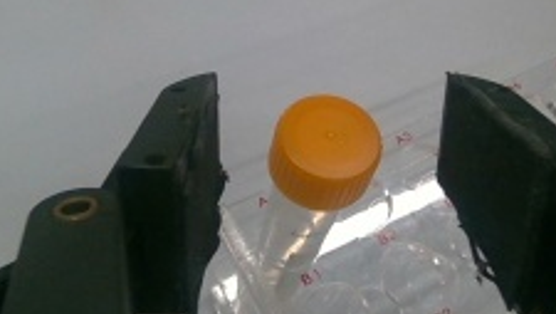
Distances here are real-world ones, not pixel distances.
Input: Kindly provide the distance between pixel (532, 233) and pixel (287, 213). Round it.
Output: About 2 inches
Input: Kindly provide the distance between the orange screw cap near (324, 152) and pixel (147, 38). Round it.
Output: About 8 inches
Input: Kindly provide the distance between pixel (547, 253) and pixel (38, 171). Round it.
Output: About 8 inches
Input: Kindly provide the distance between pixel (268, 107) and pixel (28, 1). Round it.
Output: About 5 inches
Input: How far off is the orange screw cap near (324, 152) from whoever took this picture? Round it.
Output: About 4 inches
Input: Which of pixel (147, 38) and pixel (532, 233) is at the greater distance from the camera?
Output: Pixel (147, 38)
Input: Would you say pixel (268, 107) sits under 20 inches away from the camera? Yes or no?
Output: Yes
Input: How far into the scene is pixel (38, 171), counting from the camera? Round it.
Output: About 9 inches
